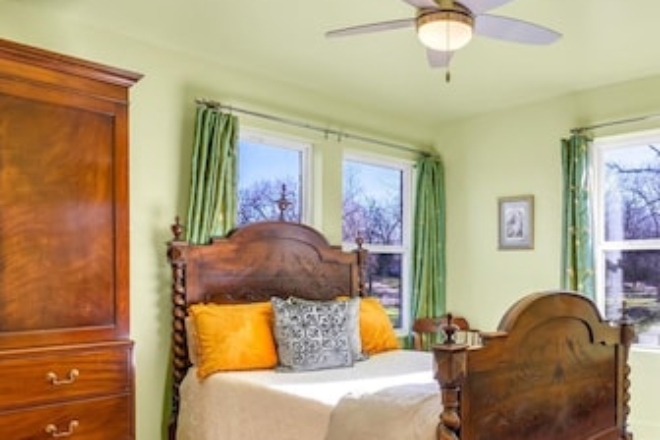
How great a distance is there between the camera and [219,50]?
3.86 meters

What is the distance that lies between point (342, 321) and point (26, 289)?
1.60 m

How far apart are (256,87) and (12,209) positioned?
6.24 feet

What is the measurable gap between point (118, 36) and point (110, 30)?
5 cm

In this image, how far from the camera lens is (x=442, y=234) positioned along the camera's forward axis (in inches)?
201

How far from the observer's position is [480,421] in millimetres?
1990

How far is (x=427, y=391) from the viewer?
2196mm

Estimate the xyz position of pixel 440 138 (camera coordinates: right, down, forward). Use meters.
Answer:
(1.02, -0.73, 5.27)

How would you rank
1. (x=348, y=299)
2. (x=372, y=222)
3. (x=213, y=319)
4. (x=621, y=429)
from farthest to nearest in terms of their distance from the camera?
(x=372, y=222), (x=348, y=299), (x=213, y=319), (x=621, y=429)

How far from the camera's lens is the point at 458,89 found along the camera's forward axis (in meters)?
4.33

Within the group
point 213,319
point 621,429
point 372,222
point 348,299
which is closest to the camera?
point 621,429

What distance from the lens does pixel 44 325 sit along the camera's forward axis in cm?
278

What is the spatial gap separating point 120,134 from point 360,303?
174 cm

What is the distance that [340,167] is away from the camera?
4.63 m

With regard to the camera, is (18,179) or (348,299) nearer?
(18,179)

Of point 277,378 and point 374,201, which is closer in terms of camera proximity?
point 277,378

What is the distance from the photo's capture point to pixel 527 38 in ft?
8.60

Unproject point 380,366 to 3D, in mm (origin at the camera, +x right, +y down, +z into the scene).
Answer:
(301, 861, 3377)

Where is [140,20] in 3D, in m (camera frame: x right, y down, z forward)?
(-0.97, -1.04, 3.50)

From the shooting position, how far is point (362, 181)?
4903 mm

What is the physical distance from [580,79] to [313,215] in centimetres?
215

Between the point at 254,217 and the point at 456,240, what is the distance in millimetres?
1834

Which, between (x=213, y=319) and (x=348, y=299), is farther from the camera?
(x=348, y=299)
